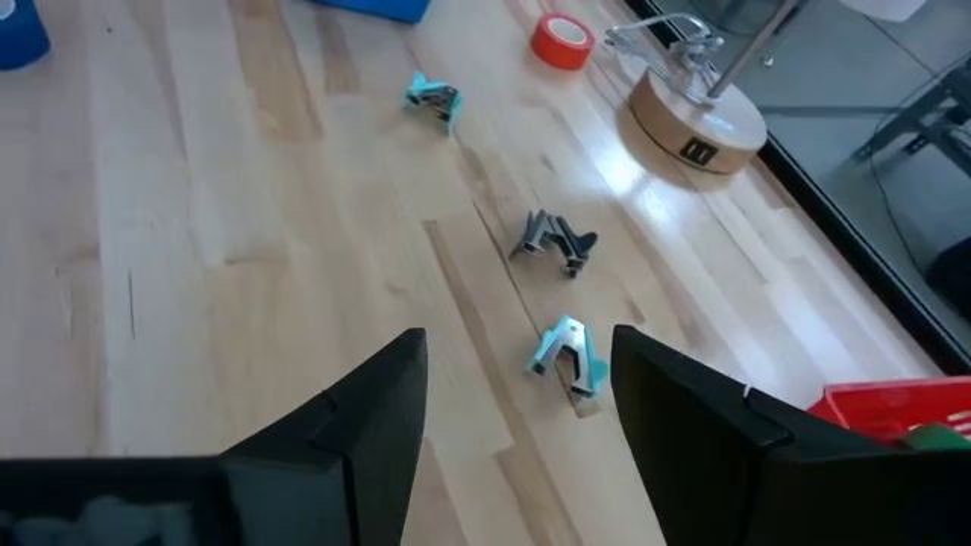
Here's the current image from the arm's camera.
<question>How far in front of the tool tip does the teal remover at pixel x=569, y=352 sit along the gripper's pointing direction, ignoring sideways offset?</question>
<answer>16.3 cm.</answer>
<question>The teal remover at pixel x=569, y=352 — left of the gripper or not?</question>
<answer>No.</answer>
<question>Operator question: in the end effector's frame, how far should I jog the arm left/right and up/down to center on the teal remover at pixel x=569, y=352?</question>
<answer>4.1 cm to the right, 9.3 cm down.</answer>
